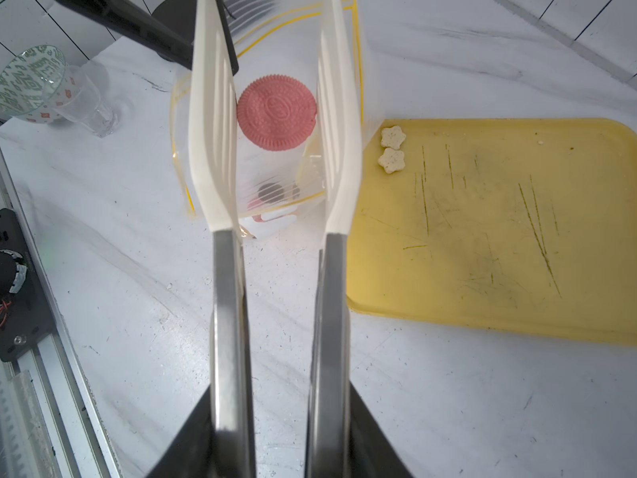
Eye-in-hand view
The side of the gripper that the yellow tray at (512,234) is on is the right.
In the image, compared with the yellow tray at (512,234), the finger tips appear lower.
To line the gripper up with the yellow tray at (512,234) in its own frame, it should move 24.7 cm right and 3.6 cm down.
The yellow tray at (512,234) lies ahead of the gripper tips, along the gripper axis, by 19.8 cm.
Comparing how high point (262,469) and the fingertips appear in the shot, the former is lower.
